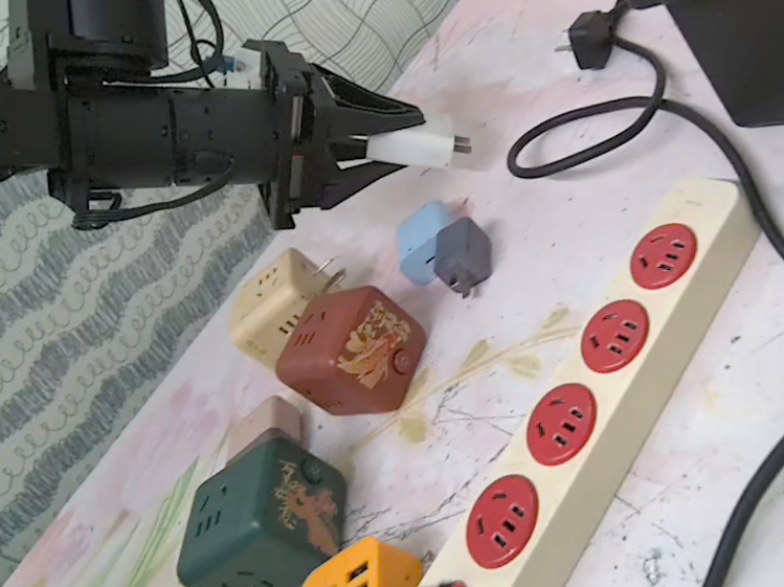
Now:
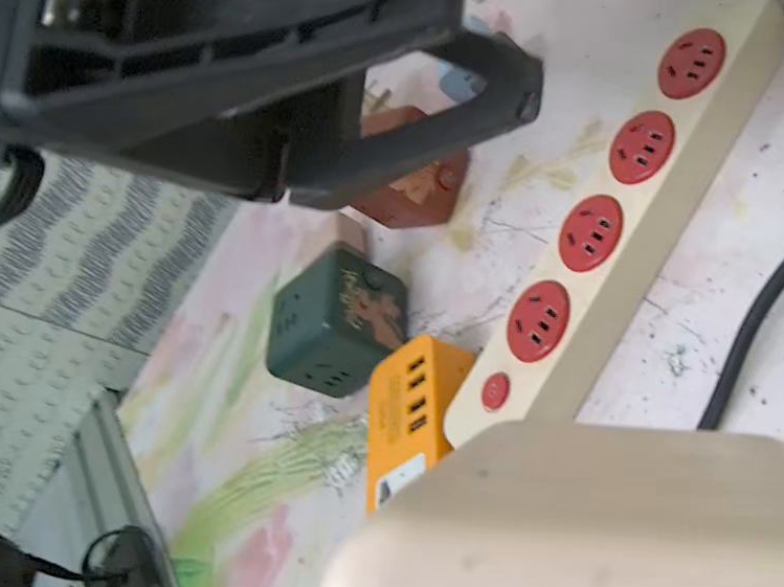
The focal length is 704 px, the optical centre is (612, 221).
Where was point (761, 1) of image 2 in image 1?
[730, 200]
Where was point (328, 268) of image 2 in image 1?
[263, 458]
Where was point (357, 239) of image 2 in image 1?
[294, 426]
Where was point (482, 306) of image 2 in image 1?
[432, 503]
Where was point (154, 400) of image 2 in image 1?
out of view
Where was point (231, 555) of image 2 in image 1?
out of view
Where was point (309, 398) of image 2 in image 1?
out of view
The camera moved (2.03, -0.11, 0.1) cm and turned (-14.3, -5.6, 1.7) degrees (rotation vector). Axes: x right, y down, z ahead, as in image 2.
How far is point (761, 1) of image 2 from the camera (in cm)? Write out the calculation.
Match in image 1: (730, 200)
Lens distortion: small, but non-square pixels can throw off triangulation
Depth by eye ≈ 32.8 cm
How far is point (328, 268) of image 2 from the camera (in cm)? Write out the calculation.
Match in image 1: (263, 458)
Lens distortion: small, but non-square pixels can throw off triangulation
Depth by eye ≈ 40.6 cm
